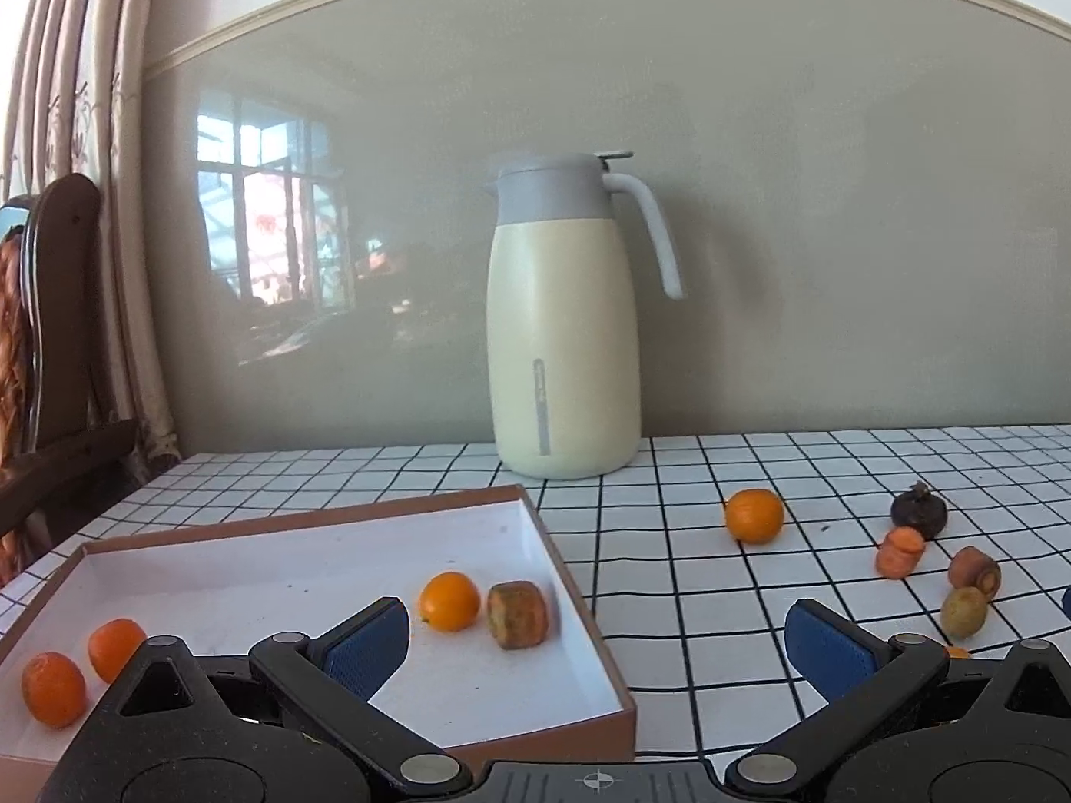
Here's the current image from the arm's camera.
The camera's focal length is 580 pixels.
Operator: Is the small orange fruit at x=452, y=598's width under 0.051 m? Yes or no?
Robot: Yes
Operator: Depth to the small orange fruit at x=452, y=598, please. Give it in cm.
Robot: Somewhere near 28.7 cm.
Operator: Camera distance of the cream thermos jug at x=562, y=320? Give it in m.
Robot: 0.446 m from the camera.
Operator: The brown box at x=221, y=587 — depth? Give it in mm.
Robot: Close to 321 mm.
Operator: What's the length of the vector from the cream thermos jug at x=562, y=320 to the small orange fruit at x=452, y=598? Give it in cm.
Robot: That's roughly 24.8 cm.
